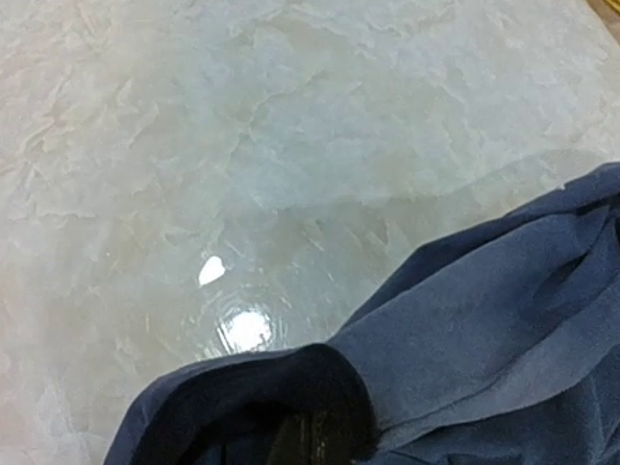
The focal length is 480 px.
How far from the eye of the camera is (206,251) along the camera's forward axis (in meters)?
0.245

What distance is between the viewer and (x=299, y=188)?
0.855ft

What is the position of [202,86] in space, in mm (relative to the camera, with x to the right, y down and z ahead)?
(-66, -88, 277)

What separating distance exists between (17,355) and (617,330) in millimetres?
310

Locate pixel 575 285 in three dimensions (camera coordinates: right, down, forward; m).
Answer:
(0.133, 0.029, 0.216)

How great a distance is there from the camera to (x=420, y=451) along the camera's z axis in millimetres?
192

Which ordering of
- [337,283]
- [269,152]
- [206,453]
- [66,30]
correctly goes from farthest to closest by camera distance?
[66,30] > [269,152] > [337,283] > [206,453]

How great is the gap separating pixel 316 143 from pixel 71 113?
0.153m

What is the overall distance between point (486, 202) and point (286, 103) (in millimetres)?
132

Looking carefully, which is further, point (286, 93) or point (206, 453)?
point (286, 93)

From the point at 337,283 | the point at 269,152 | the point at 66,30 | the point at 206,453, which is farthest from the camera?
the point at 66,30

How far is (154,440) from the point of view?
0.179 m

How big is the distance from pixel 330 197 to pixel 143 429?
151 mm

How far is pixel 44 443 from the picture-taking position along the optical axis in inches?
8.04

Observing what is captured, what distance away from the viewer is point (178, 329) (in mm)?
231

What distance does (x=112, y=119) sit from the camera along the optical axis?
0.871ft

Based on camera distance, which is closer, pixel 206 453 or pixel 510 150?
pixel 206 453

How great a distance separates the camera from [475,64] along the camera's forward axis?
0.301 meters

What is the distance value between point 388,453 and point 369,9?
27.8 centimetres

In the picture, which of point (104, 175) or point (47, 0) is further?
point (47, 0)

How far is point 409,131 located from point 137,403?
0.687 feet

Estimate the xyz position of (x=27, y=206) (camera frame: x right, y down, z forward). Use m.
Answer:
(-0.162, -0.012, 0.244)

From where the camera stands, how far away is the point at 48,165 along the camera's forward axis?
0.252 meters
